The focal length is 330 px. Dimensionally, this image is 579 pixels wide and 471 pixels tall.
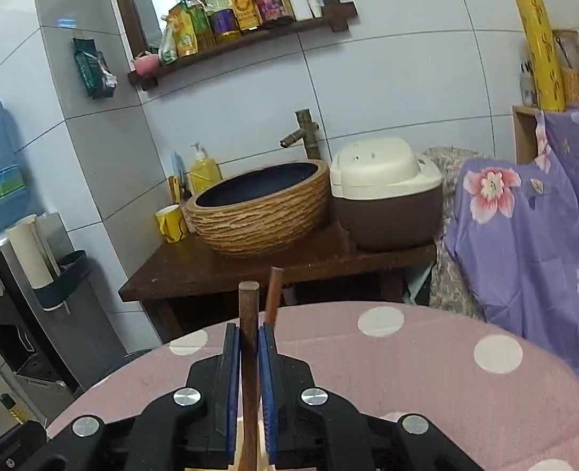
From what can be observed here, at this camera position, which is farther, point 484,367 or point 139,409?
point 139,409

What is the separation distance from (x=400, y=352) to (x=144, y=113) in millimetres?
1110

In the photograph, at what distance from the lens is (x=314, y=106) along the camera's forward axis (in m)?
1.002

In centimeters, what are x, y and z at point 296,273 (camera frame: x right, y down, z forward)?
(1.5, 8.2, 70.0)

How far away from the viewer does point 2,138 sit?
61.7cm

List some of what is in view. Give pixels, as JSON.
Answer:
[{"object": "brown wooden chopstick", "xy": [248, 300]}]

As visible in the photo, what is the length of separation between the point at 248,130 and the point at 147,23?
565 millimetres

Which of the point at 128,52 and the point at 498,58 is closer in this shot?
the point at 498,58

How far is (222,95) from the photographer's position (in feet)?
3.322

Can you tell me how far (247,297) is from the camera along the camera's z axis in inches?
4.58

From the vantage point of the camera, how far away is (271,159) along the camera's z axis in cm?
108.8

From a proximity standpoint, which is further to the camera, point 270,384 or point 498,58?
point 498,58

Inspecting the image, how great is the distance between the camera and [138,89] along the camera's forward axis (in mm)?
1017

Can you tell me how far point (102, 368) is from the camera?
2.821 ft

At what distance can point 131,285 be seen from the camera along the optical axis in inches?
31.98

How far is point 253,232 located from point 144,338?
569 mm

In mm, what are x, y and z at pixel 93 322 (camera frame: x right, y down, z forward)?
(-608, 272, 865)

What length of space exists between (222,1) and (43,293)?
0.979 m
